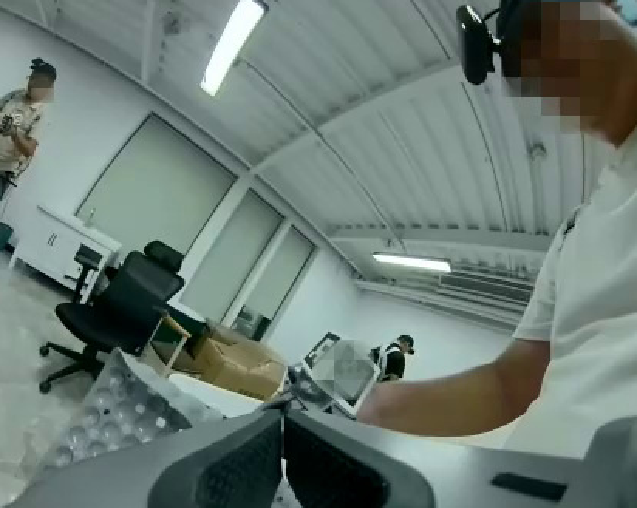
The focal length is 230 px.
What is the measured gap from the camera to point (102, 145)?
225.1 cm

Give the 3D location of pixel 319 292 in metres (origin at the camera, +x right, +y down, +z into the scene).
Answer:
(0.022, 0.713, 4.307)

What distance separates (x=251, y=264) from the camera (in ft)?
12.03

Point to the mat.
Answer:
[105,411]

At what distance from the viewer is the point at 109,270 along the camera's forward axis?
199.8 centimetres

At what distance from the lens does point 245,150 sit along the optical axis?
3111mm

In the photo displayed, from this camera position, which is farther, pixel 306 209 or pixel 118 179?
pixel 306 209

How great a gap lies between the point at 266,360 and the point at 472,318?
3159 mm

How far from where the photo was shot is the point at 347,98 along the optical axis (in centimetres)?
198.1

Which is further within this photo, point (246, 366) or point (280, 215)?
point (280, 215)

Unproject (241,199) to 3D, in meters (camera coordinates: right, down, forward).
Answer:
(-1.134, -0.850, 3.456)

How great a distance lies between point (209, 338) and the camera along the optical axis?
221.5 cm

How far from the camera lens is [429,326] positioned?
11.917 ft

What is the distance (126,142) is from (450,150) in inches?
144.83

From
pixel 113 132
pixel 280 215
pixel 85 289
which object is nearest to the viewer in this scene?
pixel 85 289

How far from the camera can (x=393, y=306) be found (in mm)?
4229

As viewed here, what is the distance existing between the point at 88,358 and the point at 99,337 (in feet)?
1.12

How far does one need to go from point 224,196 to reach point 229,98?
1.35 metres
